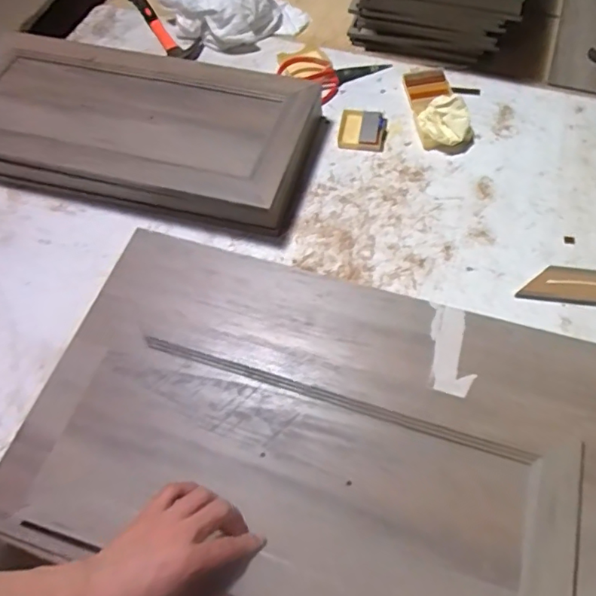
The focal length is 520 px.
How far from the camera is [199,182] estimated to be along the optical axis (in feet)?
2.21

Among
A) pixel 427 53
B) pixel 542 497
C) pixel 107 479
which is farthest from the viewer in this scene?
pixel 427 53

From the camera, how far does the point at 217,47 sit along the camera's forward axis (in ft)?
2.88

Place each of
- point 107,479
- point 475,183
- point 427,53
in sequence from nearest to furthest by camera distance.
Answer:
point 107,479 → point 475,183 → point 427,53

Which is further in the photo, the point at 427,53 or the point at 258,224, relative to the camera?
the point at 427,53

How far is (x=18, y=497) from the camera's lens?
600 mm

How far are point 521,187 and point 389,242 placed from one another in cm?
20.9

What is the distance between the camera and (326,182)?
29.37 inches

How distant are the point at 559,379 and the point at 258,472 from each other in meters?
0.35

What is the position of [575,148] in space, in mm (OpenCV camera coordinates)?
(413, -223, 724)

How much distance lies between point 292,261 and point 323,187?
0.13m

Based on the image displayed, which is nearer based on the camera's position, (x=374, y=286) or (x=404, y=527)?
(x=404, y=527)

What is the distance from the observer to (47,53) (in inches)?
32.33

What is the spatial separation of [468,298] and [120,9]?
809 millimetres

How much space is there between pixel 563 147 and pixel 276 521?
2.073 feet

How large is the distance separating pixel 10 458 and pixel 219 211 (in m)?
0.36

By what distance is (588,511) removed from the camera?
531 mm

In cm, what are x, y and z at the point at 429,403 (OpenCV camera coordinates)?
(14.6, 11.3, 58.4)

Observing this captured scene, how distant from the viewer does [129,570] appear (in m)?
0.48

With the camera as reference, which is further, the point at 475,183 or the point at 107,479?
the point at 475,183

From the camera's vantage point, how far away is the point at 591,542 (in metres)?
0.52

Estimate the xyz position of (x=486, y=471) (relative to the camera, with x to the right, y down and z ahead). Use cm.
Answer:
(19.6, 17.6, 55.0)

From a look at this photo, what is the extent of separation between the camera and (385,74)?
2.701ft
